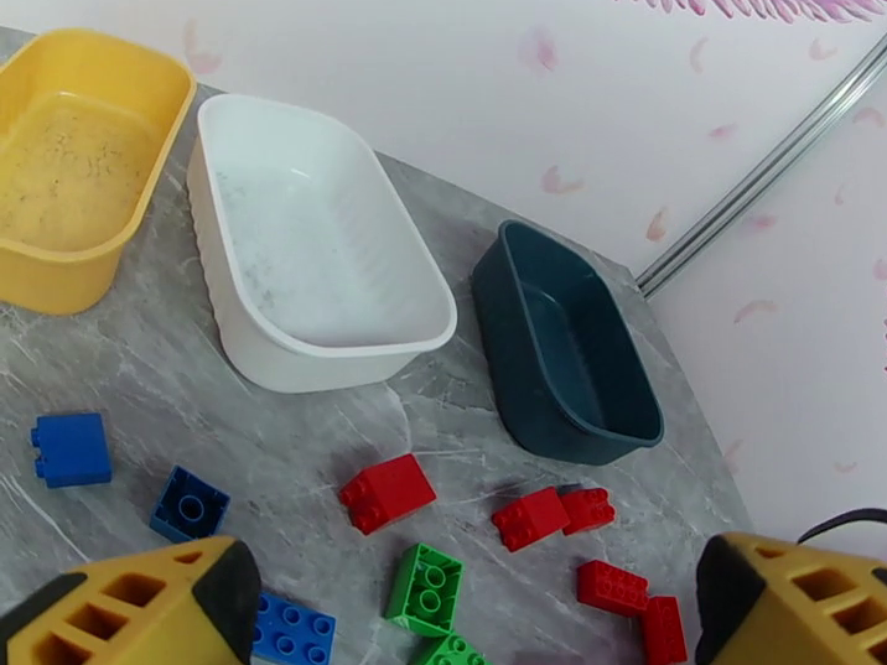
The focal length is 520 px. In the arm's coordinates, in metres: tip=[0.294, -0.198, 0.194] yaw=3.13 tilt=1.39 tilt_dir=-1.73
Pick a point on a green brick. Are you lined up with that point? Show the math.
Green brick: at (425, 587)
Going straight down, the gripper lands at: (243, 652)
Error right in the image ≈ 0.091 m
Error up in the image ≈ 0.061 m
Image right, in the arm's axes = (cos(yaw), sin(yaw)) = (cos(3.13), sin(3.13)) = (-1.000, 0.012)
Image up, in the arm's axes = (-sin(yaw), cos(yaw)) = (-0.012, -1.000)
Move = error right × image right + error up × image up = 0.091 × (-1.000, 0.012) + 0.061 × (-0.012, -1.000) = (-0.092, -0.060) m
New position = tip + move = (0.294, -0.198) + (-0.092, -0.060) = (0.202, -0.258) m
Distance to move = √((-0.092)² + (-0.060)²) = 0.110 m
Lined up (within 0.02 m)? 0.110 ≥ 0.02, so no
